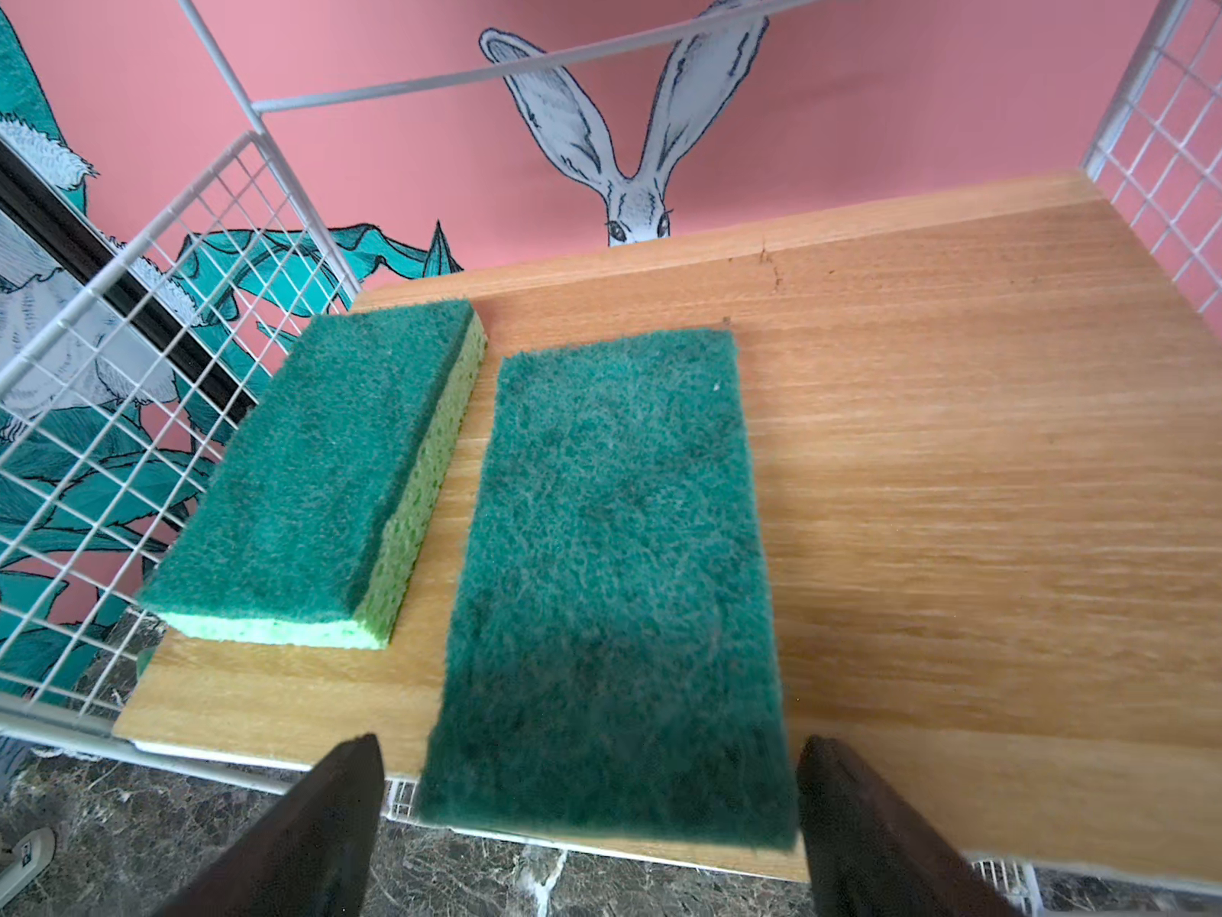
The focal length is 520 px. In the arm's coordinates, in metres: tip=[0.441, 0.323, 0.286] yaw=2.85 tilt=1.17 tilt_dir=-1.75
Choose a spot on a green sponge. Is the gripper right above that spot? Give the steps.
Green sponge: pixel (289, 565)
Spot straight below the gripper: (580, 769)
Offset right in the image ≈ -0.077 m
Offset up in the image ≈ 0.048 m
Image right, in the arm's axes = (cos(yaw), sin(yaw)) = (cos(2.85), sin(2.85)) = (-0.958, 0.287)
Image up, in the arm's axes = (-sin(yaw), cos(yaw)) = (-0.287, -0.958)
Move = offset right × image right + offset up × image up = -0.077 × (-0.958, 0.287) + 0.048 × (-0.287, -0.958) = (0.060, -0.068) m
Goal = tip + move = (0.441, 0.323) + (0.060, -0.068) = (0.501, 0.255) m
Distance to move = √(0.060² + (-0.068)²) = 0.091 m
Lined up (within 0.02 m)? 0.091 ≥ 0.02, so no
